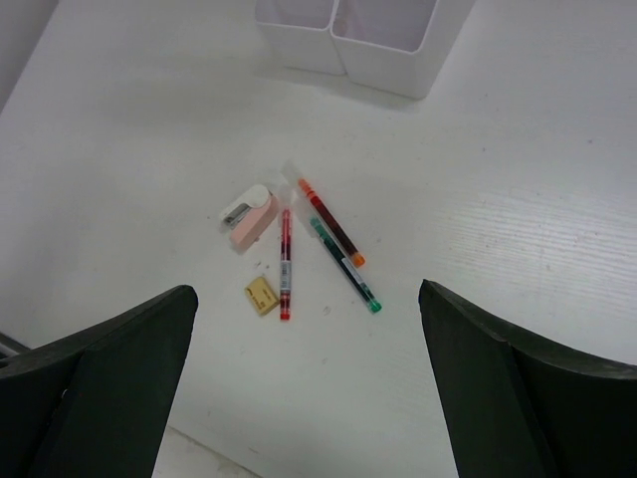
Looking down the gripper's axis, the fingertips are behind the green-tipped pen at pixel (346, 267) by 0.140 metres.
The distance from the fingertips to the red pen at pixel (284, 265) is 0.245 metres.
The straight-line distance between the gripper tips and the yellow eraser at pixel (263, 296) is 0.246 metres.
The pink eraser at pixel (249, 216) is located 0.265 metres from the end effector's fingertips.
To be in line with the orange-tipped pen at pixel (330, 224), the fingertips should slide 0.016 metres to the right.
